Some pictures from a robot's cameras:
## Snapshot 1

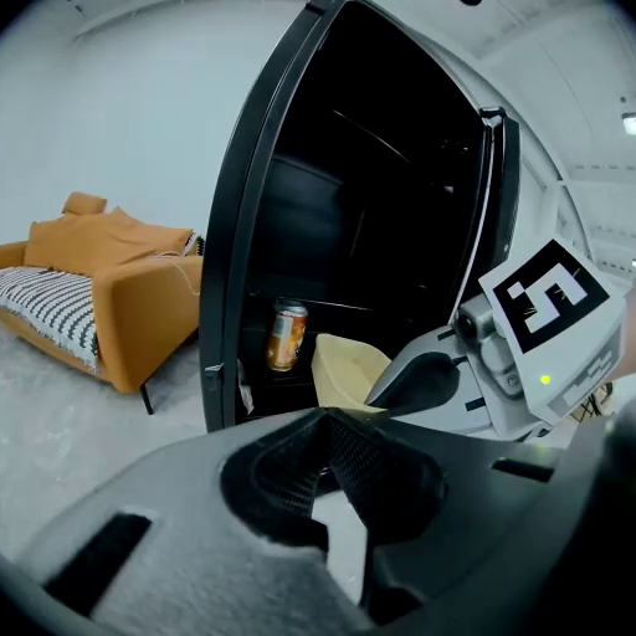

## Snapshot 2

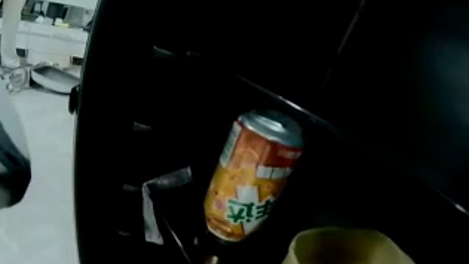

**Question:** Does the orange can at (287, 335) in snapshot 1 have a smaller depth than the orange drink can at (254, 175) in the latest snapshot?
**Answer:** no

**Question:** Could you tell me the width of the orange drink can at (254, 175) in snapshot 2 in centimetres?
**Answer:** 5.8 cm

